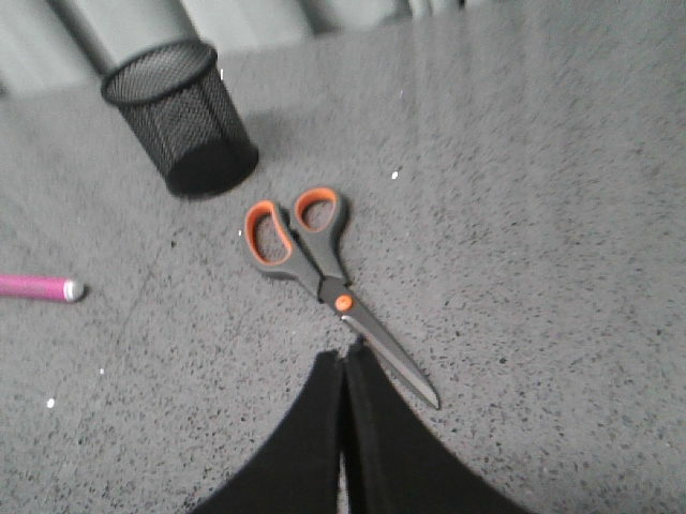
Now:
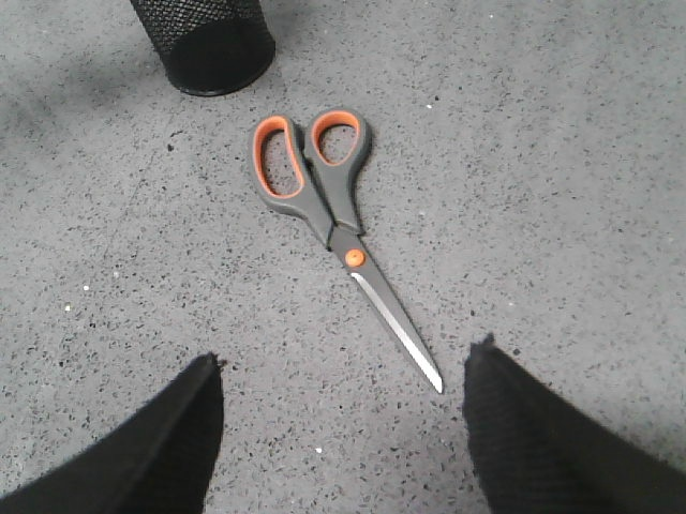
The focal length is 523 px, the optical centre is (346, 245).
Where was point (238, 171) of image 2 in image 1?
[234, 252]
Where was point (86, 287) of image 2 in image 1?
[102, 370]
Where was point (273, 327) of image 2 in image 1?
[276, 376]
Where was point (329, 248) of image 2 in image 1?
[320, 300]
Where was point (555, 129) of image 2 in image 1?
[505, 174]
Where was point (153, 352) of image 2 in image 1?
[166, 418]
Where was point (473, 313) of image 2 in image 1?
[458, 333]
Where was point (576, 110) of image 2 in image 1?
[520, 157]
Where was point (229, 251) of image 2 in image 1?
[231, 318]
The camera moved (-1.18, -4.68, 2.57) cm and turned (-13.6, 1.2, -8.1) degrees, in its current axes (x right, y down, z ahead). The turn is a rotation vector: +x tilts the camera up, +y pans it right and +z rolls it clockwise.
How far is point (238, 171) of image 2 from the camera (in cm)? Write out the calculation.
Match in image 1: (234, 252)
Lens distortion: small
Corrected for the turn = (234, 252) rotated by (13.6, -1.2, 8.1) degrees = (228, 109)
Shift in y = 109 − 171 = -62 px
Pixels from centre = 109 − 245 = -136 px
Depth = (focal length × move down − pixels from centre × move ahead) ÷ shift = (523 × (-4.68) − (-136) × 2.57) ÷ (-62) = (-2447.64 − (-349.52)) ÷ (-62) = -2098.12 ÷ (-62) = 33.8 cm
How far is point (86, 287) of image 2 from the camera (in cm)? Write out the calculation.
Match in image 1: (102, 370)
Lens distortion: small
Corrected for the turn = (102, 370) rotated by (13.6, -1.2, 8.1) degrees = (87, 209)
Shift in y = 209 − 287 = -78 px
Pixels from centre = 209 − 245 = -36 px
Depth = (focal length × move down − pixels from centre × move ahead) ÷ shift = (523 × (-4.68) − (-36) × 2.57) ÷ (-78) = (-2447.64 − (-92.52)) ÷ (-78) = -2355.12 ÷ (-78) = 30.2 cm
